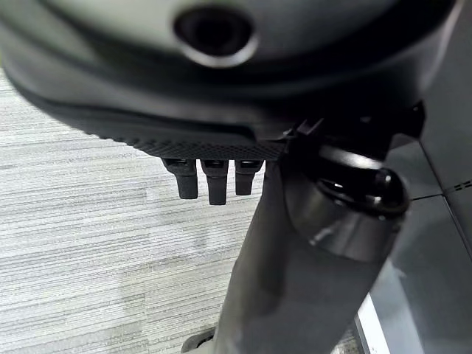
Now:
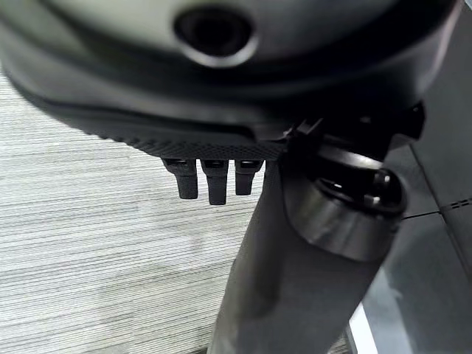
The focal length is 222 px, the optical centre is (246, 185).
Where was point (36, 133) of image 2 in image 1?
[45, 123]
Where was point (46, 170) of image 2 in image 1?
[56, 158]
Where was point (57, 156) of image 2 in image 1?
[66, 145]
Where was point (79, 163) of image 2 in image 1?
[87, 151]
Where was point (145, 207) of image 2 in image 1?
[153, 193]
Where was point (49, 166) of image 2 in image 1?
[58, 154]
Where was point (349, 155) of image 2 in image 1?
moved
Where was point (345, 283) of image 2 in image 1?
on the gripper
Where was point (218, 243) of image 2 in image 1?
[224, 227]
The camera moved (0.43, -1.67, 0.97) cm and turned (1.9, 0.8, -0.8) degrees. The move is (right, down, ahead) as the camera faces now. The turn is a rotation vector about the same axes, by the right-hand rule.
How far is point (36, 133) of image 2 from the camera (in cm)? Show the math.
Same point in image 1: (45, 123)
Lens distortion: small
Without the rotation = (45, 123) rotated by (-1.9, -0.8, 0.8) degrees = (42, 127)
Parallax in x = 42 - 36 = 6 px, too small to triangulate
Estimated depth ≈ 49.5 cm
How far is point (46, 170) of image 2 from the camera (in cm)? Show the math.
Same point in image 1: (56, 158)
Lens distortion: small
Without the rotation = (56, 158) rotated by (-1.9, -0.8, 0.8) degrees = (52, 162)
Parallax in y = 162 - 170 = -8 px, too small to triangulate
Estimated depth ≈ 47.7 cm
